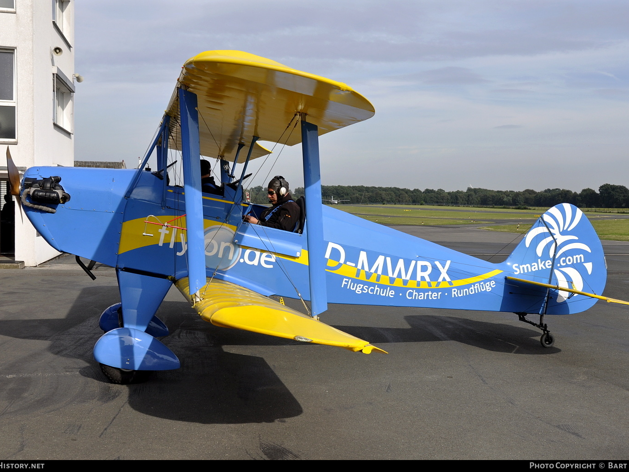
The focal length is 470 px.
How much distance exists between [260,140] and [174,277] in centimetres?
204

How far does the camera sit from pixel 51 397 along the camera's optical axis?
4.32 metres

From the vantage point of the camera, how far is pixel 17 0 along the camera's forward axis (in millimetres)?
11838

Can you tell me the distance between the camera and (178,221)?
16.8 feet

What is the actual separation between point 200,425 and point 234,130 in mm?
3365

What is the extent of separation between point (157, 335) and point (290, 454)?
11.4 ft

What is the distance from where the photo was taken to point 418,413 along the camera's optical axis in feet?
13.9

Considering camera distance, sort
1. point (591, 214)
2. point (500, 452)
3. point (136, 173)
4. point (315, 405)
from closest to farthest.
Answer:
point (500, 452) → point (315, 405) → point (136, 173) → point (591, 214)

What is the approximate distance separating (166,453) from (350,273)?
288 centimetres

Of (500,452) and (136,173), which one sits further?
(136,173)

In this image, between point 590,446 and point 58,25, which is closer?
point 590,446

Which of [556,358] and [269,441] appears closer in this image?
[269,441]

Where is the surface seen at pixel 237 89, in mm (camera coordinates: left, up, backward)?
(678, 1299, -4197)

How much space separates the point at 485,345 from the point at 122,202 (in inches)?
199

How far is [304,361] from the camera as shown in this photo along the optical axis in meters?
5.65

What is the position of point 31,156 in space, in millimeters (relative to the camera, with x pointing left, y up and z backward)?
(6990, 1966, -11847)

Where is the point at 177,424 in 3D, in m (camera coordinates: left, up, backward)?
(1.10, -1.52, -3.84)

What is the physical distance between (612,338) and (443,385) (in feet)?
12.7

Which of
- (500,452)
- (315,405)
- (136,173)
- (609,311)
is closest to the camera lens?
(500,452)

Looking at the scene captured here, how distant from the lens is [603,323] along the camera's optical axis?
321 inches

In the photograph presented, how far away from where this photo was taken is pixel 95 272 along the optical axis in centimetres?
1226

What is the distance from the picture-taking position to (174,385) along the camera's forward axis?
4.71m

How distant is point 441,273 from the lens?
5974 millimetres
